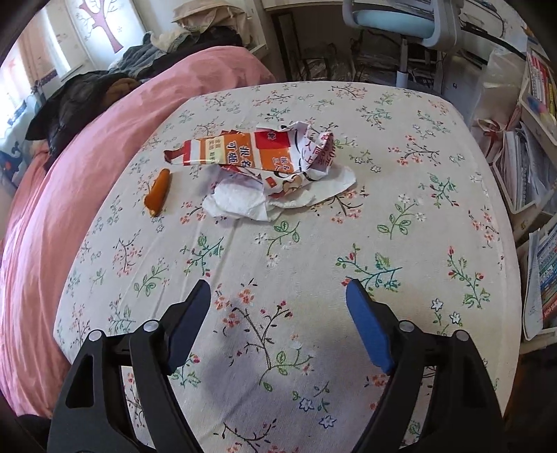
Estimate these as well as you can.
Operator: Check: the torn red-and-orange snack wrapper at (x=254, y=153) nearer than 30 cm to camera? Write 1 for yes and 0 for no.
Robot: 1
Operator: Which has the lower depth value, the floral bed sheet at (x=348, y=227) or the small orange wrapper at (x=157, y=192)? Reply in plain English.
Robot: The floral bed sheet.
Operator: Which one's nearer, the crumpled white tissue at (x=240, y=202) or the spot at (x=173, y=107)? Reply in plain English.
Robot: Looks like the crumpled white tissue at (x=240, y=202).
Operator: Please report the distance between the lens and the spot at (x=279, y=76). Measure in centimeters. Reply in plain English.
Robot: Roughly 97.0 cm from the viewpoint.
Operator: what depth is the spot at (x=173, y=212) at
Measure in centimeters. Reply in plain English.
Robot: It's 20.0 cm away.
